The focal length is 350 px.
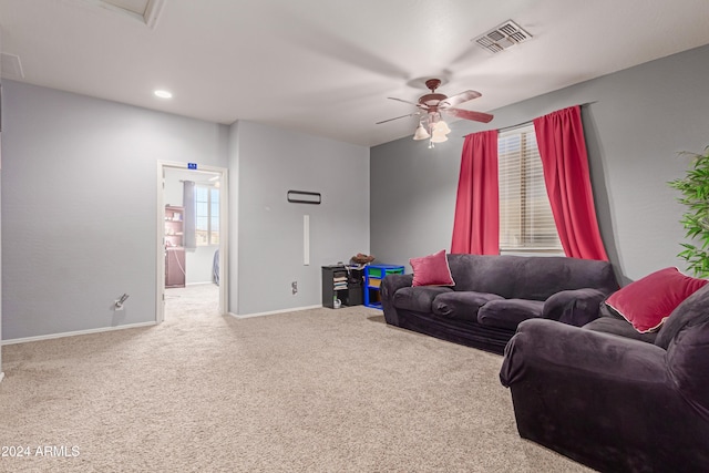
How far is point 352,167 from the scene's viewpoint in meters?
6.09

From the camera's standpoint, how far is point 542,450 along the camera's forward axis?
1.75 meters

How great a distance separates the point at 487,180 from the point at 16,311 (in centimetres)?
544

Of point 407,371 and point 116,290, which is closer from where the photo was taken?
point 407,371

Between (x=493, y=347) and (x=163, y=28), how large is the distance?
153 inches

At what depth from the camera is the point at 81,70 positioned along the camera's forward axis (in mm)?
3348

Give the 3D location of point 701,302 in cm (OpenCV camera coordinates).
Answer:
(136, 26, 136)

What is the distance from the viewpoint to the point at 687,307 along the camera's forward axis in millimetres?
1508

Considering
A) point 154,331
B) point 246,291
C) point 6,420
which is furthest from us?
point 246,291

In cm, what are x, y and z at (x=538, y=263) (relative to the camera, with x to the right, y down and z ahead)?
(197, 28, 371)

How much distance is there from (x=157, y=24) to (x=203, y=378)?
8.89ft

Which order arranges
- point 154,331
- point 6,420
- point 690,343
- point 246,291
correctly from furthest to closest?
point 246,291
point 154,331
point 6,420
point 690,343

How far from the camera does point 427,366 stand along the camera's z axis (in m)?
2.92

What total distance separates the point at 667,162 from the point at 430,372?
2807mm

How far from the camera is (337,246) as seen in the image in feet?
19.1

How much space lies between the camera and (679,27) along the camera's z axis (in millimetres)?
2666

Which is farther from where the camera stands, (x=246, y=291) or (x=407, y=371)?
(x=246, y=291)

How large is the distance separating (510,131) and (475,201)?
936mm

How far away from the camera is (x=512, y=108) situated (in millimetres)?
4242

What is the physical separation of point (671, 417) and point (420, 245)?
3990 mm

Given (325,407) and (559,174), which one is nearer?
(325,407)

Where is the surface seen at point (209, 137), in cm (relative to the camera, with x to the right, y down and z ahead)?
(-202, -138, 486)

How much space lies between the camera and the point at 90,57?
3.10 metres
